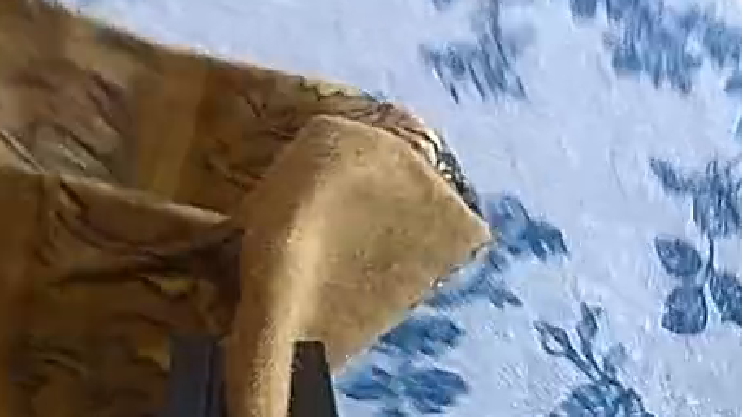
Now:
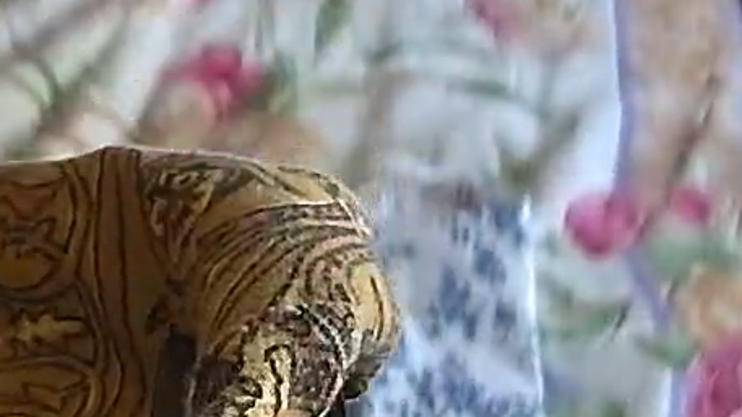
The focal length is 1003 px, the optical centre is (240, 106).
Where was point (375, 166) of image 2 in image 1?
out of view
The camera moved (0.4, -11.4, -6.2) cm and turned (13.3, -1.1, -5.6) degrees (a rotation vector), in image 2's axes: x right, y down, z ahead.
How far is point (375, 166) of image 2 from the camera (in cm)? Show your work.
Match in image 1: out of view, so can't triangulate
Depth by eye ≈ 80.9 cm
